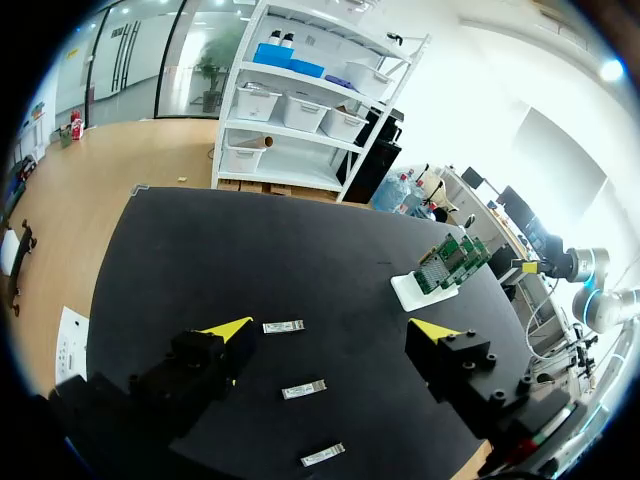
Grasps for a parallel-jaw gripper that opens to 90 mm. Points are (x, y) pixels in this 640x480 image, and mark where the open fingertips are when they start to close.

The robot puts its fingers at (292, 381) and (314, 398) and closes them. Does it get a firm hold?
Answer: No

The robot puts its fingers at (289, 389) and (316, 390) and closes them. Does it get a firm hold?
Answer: No

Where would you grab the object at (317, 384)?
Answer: [[299, 377], [307, 402]]

